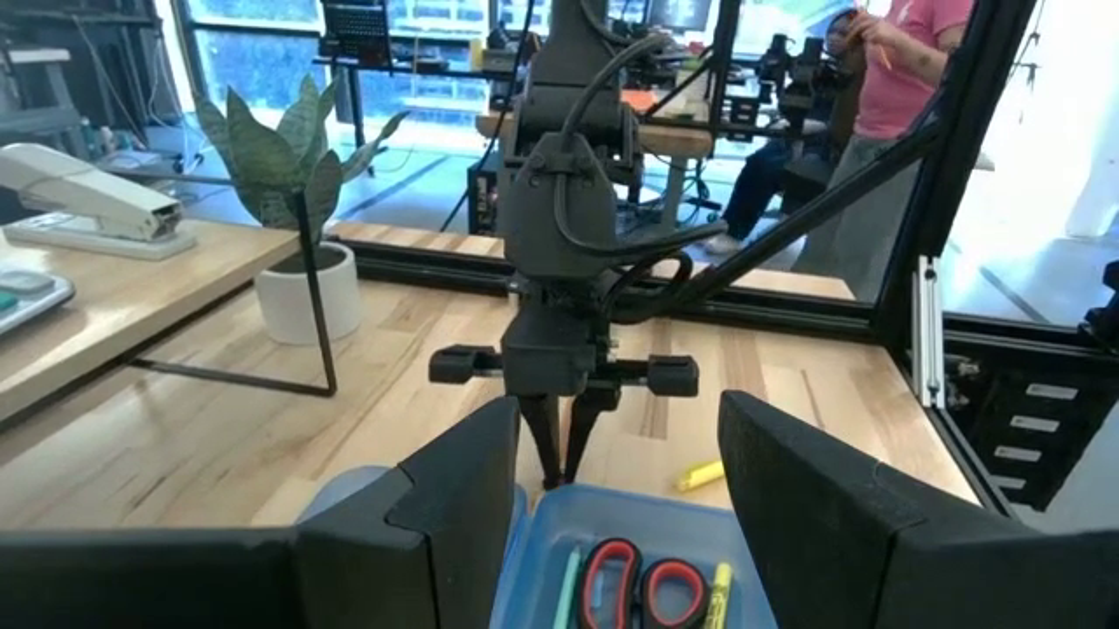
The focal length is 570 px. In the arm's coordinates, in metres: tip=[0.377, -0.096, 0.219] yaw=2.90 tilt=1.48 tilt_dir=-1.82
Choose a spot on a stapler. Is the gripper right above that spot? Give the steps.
Stapler: at (88, 193)
Going straight down, the gripper lands: below the image
Error right in the image ≈ -0.310 m
Error up in the image ≈ 0.259 m
Image right, in the arm's axes = (cos(yaw), sin(yaw)) = (cos(2.90), sin(2.90)) = (-0.971, 0.239)
Image up, in the arm's axes = (-sin(yaw), cos(yaw)) = (-0.239, -0.971)
Move = error right × image right + error up × image up = -0.310 × (-0.971, 0.239) + 0.259 × (-0.239, -0.971) = (0.239, -0.326) m
New position = tip + move = (0.377, -0.096) + (0.239, -0.326) = (0.616, -0.422) m
Length of the move = √(0.239² + (-0.326)²) = 0.404 m
Lined up (within 0.02 m)? 0.404 ≥ 0.02, so no
